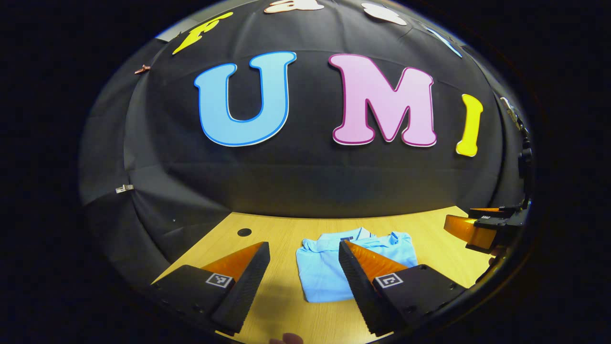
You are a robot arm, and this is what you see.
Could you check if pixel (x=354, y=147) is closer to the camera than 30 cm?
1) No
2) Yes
1) No
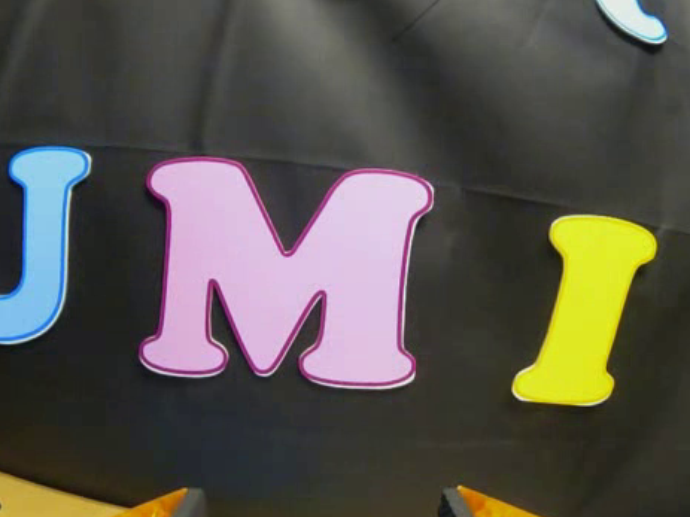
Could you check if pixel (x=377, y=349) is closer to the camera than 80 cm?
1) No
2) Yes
2) Yes
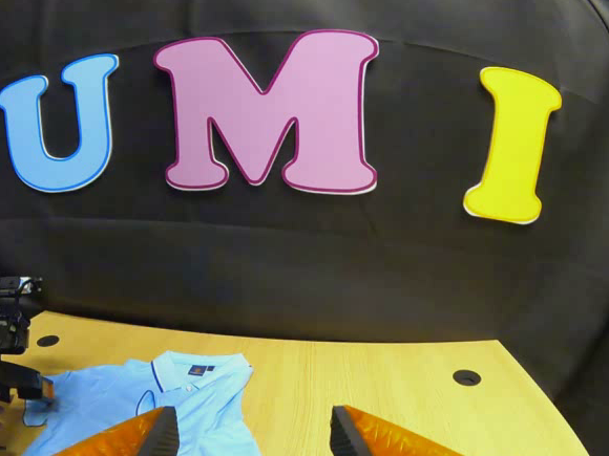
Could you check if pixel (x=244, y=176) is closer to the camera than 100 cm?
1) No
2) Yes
2) Yes
